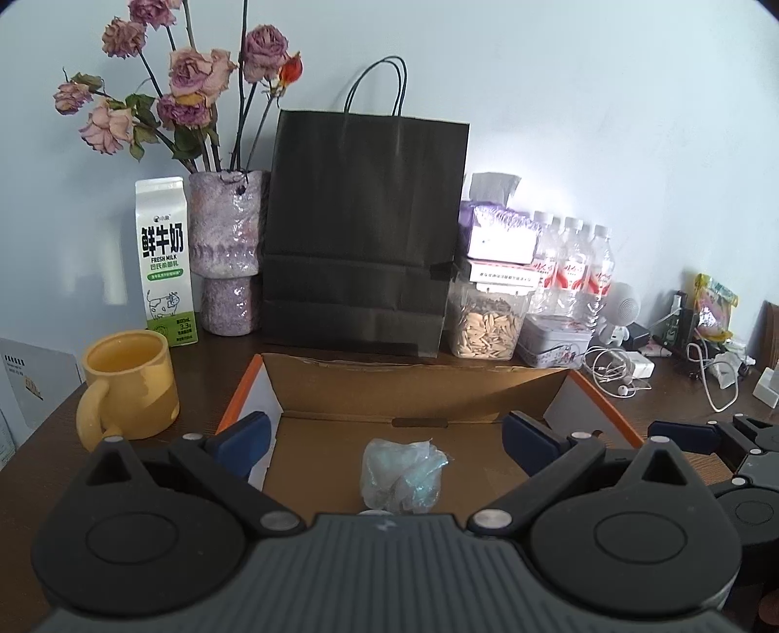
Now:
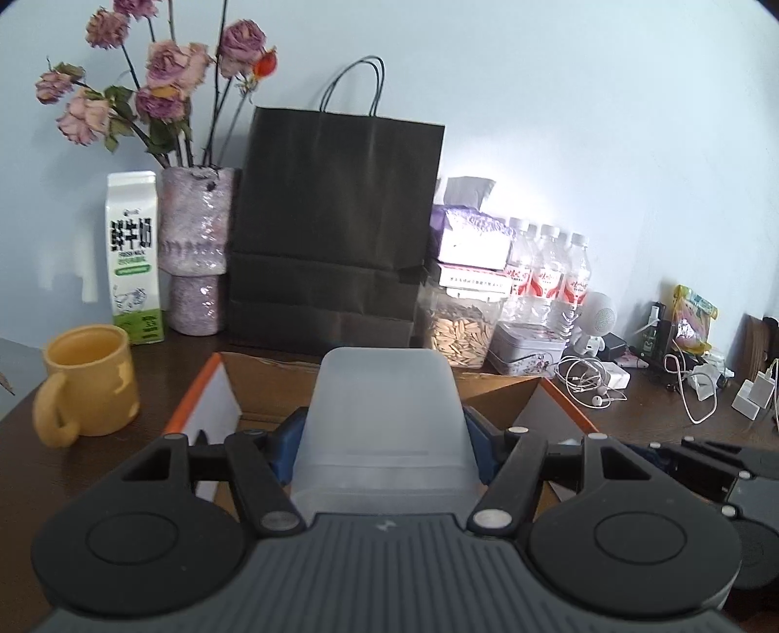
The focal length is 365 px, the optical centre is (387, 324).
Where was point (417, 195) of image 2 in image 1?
[444, 193]
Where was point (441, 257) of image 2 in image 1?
[470, 253]
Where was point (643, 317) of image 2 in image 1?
[666, 306]
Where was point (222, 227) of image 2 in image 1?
[253, 229]
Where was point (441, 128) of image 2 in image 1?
[466, 126]
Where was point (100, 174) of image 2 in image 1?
[123, 180]
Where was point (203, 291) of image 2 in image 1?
[236, 292]
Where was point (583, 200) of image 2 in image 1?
[604, 192]
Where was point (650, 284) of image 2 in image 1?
[672, 273]
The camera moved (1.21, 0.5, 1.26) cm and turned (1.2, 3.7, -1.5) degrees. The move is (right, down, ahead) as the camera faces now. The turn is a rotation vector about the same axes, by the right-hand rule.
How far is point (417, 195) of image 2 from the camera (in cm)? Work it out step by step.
In image 1: (444, 193)
Lens distortion: small
Without the rotation = (444, 193) rotated by (-1.2, -3.7, 1.5) degrees = (423, 204)
Disparity in y = 204 - 195 = 9 px, too small to triangulate
Estimated depth ≈ 44.0 cm
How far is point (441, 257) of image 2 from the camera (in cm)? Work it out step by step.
In image 1: (470, 253)
Lens distortion: small
Without the rotation = (470, 253) rotated by (-1.2, -3.7, 1.5) degrees = (447, 264)
Disparity in y = 264 - 257 = 7 px, too small to triangulate
Estimated depth ≈ 44.8 cm
